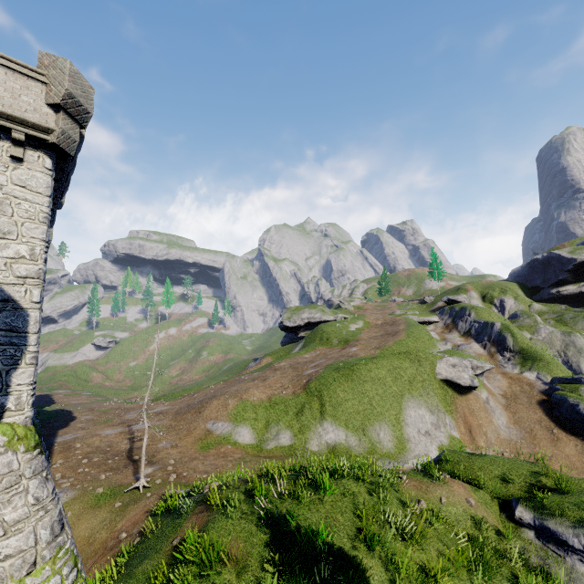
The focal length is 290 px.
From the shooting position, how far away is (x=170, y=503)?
12031mm

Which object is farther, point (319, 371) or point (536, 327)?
point (536, 327)

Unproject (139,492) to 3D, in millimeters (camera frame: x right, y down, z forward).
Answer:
(-7569, 9919, 14461)

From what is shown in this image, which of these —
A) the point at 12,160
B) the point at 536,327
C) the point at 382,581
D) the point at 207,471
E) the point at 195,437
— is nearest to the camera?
the point at 382,581

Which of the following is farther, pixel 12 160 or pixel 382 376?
pixel 382 376

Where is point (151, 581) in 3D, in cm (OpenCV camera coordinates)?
(-395, 812, 818)

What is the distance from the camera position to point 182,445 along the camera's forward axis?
20.6m

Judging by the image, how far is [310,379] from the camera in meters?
26.9

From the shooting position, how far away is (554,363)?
28953mm

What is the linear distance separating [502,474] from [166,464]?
17834 millimetres

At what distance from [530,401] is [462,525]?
68.0ft

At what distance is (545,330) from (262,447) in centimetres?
4346

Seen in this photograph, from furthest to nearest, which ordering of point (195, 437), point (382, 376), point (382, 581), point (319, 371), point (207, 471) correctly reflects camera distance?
1. point (319, 371)
2. point (382, 376)
3. point (195, 437)
4. point (207, 471)
5. point (382, 581)

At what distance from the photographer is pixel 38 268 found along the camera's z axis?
1023 cm

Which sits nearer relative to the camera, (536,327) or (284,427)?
(284,427)

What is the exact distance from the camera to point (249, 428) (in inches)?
888

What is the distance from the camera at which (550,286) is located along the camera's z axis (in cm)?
4994

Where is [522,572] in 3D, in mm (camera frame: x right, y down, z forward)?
(7681, 9354, 9734)

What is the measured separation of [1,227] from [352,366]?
24055 mm

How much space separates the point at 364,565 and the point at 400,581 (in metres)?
0.91

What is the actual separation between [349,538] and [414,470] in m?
6.52

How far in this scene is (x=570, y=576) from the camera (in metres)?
9.52

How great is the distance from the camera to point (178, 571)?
7984mm
